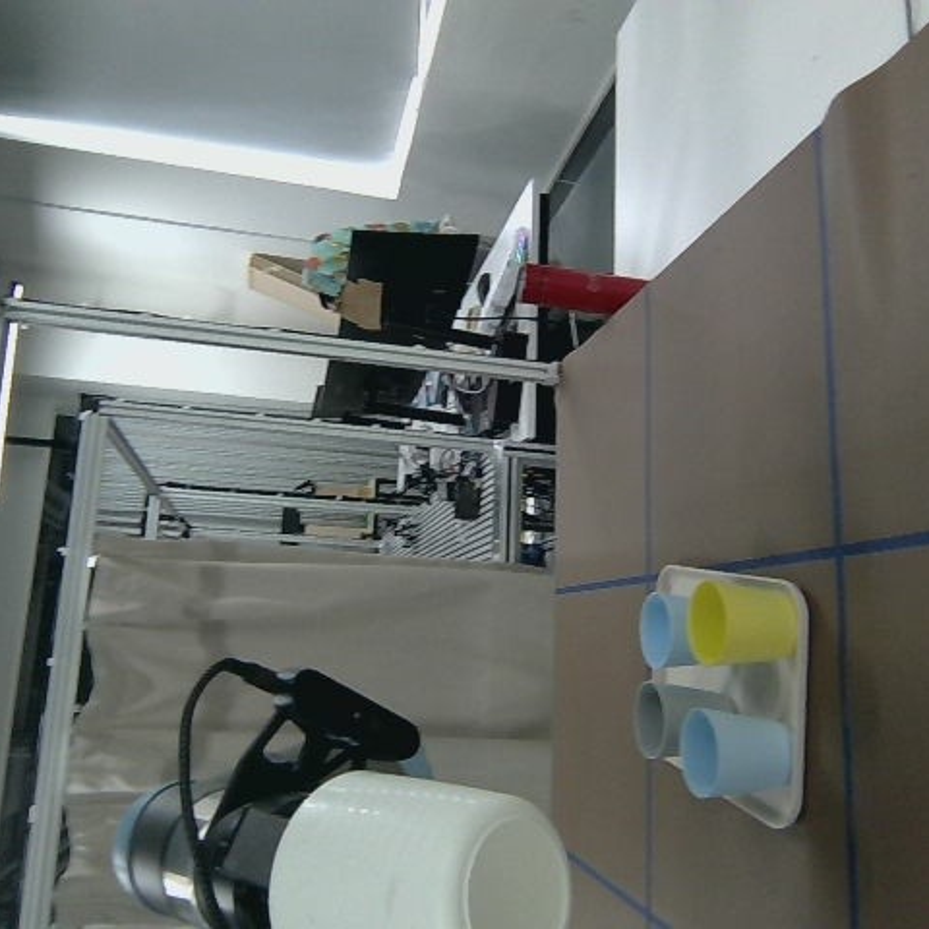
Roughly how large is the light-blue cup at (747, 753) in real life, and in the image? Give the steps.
Physical size ≈ 9.4 cm
Opposite edges: (682, 753), (790, 753)
Size in pixels = 790 - 682 = 108 px
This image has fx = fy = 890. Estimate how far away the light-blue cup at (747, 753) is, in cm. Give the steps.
Distance = focal length × physical size / size in pixels = 890 × 9.4 / 108 = 77.5 cm
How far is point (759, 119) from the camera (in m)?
1.177
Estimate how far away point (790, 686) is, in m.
0.794
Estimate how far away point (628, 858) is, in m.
1.121
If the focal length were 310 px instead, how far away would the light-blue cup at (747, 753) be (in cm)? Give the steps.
Distance = focal length × physical size / size in pixels = 310 × 9.4 / 108 = 27.0 cm
